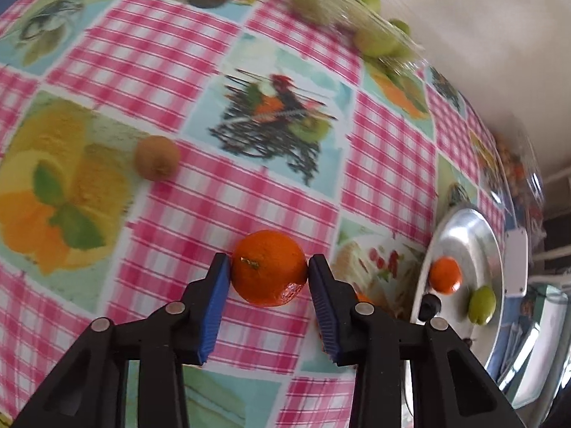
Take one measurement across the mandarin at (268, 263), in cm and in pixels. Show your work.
True size ≈ 3.8 cm
Edges: (267, 230), (271, 307)
Size in pixels = √((271 − 267)² + (307 − 230)²) = 77 px
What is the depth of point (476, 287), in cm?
23.0
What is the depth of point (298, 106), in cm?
19.3
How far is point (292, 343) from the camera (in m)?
0.14
